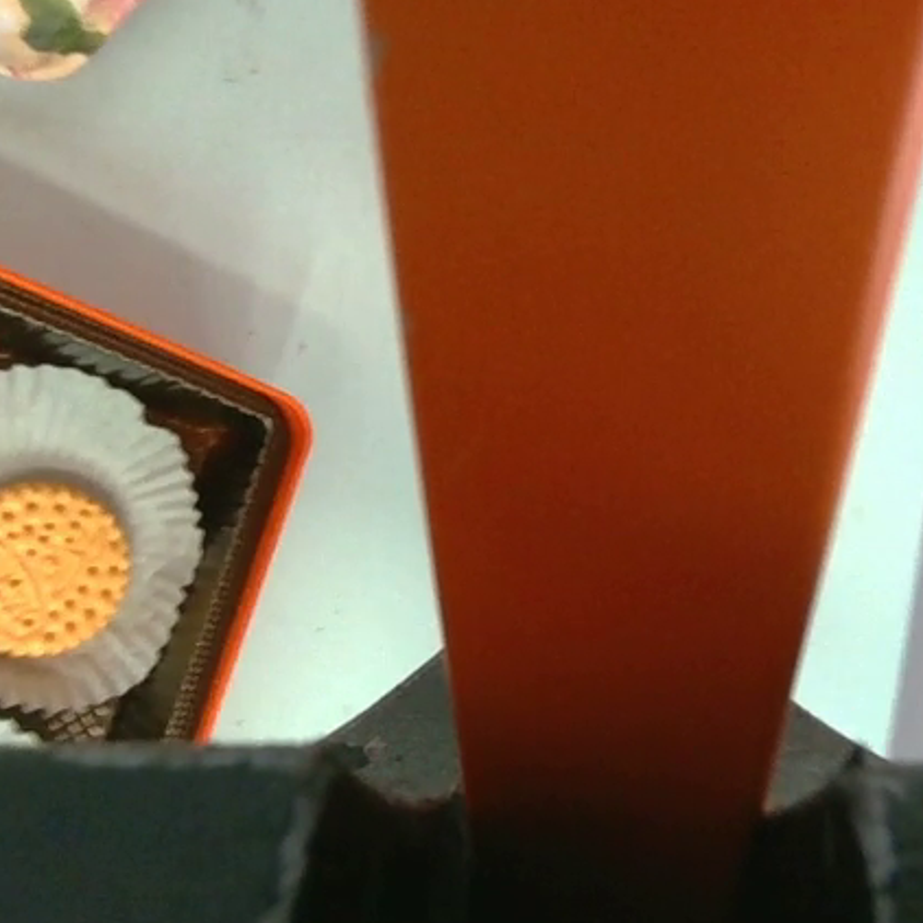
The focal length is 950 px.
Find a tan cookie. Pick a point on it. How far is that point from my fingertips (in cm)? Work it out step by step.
Where the fingertips would meet: pixel (585, 573), depth ~ 14.9 cm
Tan cookie: pixel (38, 552), depth ~ 26.4 cm
Ahead = object depth - fingertip depth = 26.4 - 14.9 = 11.5 cm
Right of the fingertips ~ -15.6 cm
Down from the fingertips ~ 0.7 cm
Distance = sqrt(ahead**2 + right**2 + down**2) = sqrt(11.5**2 + (-15.6)**2 + 0.7**2) = 19.4 cm
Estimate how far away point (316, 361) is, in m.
0.339
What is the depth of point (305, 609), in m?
0.335
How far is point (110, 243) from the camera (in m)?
0.293
